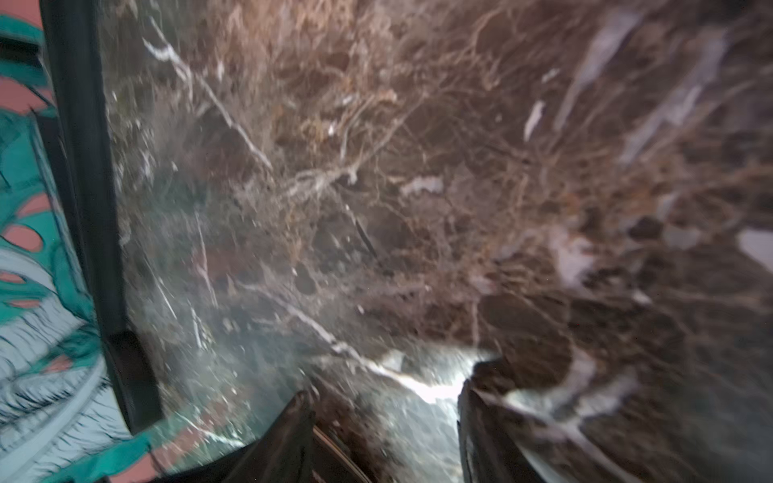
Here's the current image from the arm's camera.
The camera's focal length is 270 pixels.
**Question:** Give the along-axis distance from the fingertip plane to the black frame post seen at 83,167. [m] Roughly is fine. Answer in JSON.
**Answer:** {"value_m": 0.24}

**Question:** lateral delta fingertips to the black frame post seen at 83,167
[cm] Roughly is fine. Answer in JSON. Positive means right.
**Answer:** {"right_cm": -34}

